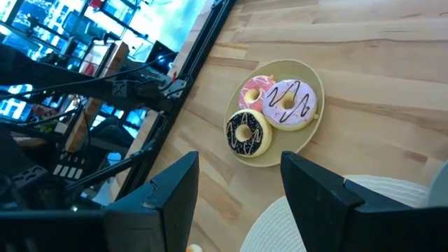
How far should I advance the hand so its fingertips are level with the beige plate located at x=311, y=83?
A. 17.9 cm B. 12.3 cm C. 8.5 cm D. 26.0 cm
D
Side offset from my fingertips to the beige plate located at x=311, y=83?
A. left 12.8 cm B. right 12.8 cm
B
